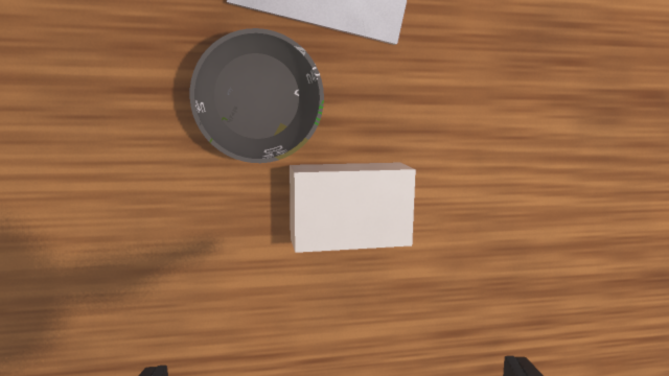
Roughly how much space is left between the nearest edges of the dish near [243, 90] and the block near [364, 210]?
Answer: 0.7 cm
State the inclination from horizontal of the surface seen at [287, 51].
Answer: 67 deg
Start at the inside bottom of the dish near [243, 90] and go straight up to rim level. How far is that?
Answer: 1.7 cm
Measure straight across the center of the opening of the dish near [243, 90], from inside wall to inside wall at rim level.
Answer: 5.4 cm
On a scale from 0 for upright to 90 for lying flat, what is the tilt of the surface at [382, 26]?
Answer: 90 deg
